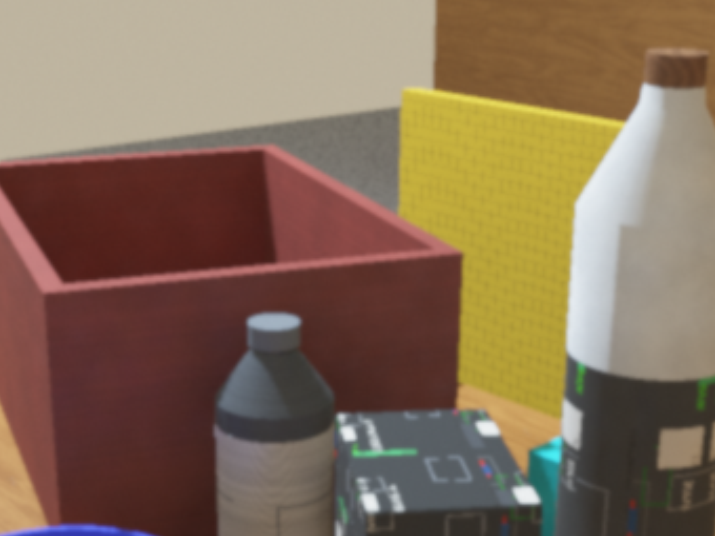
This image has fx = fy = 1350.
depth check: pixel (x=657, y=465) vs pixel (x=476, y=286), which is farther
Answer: Pixel (x=476, y=286).
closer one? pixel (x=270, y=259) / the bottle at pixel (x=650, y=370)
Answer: The bottle at pixel (x=650, y=370).
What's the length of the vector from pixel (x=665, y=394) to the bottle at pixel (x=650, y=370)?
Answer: Roughly 1.4 centimetres.
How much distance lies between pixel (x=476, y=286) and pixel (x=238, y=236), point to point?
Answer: Roughly 31.6 centimetres.
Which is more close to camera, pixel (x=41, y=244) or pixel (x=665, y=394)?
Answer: Pixel (x=665, y=394).
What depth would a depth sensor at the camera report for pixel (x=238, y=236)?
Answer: Roughly 118.2 centimetres.
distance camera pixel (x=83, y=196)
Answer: Roughly 112.2 centimetres.
